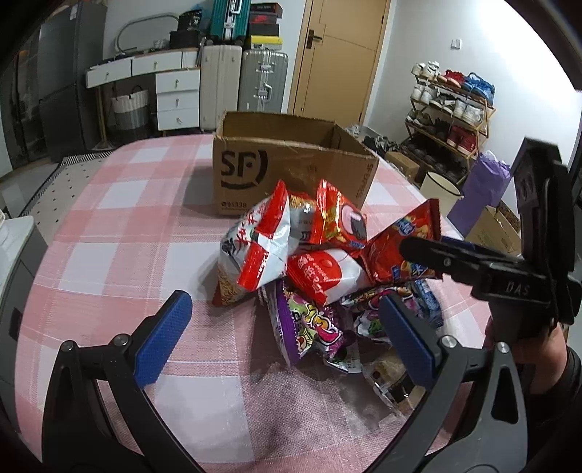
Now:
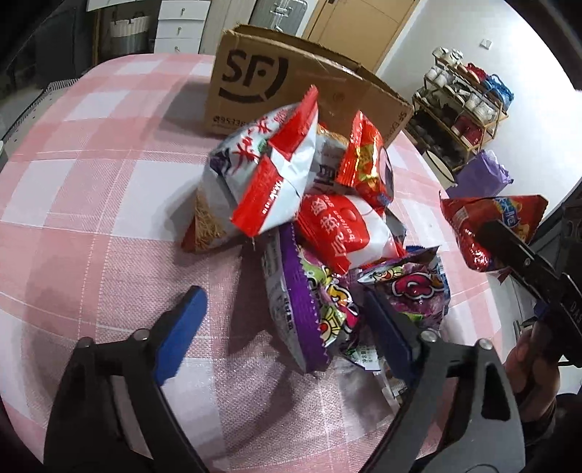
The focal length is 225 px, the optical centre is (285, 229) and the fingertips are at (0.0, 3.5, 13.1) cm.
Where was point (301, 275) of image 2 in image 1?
[288, 312]
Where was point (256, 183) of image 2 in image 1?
[250, 259]
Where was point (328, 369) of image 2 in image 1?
[328, 379]
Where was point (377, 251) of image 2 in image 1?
[351, 284]
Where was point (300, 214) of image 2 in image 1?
[288, 270]
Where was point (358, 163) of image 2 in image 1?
[325, 224]
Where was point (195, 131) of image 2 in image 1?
[210, 213]
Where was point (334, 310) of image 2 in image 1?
[308, 329]
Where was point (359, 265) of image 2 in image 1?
[339, 296]
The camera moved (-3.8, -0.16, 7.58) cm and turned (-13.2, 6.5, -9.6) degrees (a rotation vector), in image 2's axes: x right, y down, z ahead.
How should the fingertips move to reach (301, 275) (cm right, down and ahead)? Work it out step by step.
Match in image 1: (288, 312)
Lens distortion: small
Without the rotation = (288, 312) rotated by (13.2, -6.5, 9.6) degrees = (254, 255)
Disparity in x = 254 - 301 = -47 px
Pixels from centre = 254 - 285 = -31 px
Depth = (focal length * move right - pixels from centre * move ahead) / disparity = (225 * (-3.8) - (-31) * 7.58) / (-47) = (-855 - (-234.98)) / (-47) = -620.02 / (-47) = 13.2 cm
Right of the camera = (x - centre x) * depth / focal length = (301 - 285) * 13.2 / 225 = 0.9 cm
Down from the camera = (y - centre y) * depth / focal length = (275 - 229) * 13.2 / 225 = 2.7 cm
From the fingertips = (right, down, depth) - fingertips = (0.9, 2.7, 13.2) - (0.0, 3.5, 13.1) = (0.9, -0.8, 0.1) cm
Would closing now pinch that exact spot? yes
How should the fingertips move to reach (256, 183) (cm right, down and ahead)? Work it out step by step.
Match in image 1: (250, 259)
Lens distortion: small
Without the rotation = (250, 259) rotated by (13.2, -6.5, 9.6) degrees = (223, 199)
Disparity in x = 223 - 256 = -33 px
Pixels from centre = 223 - 285 = -62 px
Depth = (focal length * move right - pixels from centre * move ahead) / disparity = (225 * (-3.8) - (-62) * 7.58) / (-33) = (-855 - (-469.96)) / (-33) = -385.04 / (-33) = 11.7 cm
Right of the camera = (x - centre x) * depth / focal length = (256 - 285) * 11.7 / 225 = -1.5 cm
Down from the camera = (y - centre y) * depth / focal length = (183 - 229) * 11.7 / 225 = -2.4 cm
From the fingertips = (right, down, depth) - fingertips = (-1.5, -2.4, 11.7) - (0.0, 3.5, 13.1) = (-1.5, -5.9, -1.4) cm
Would closing now pinch that exact spot? no
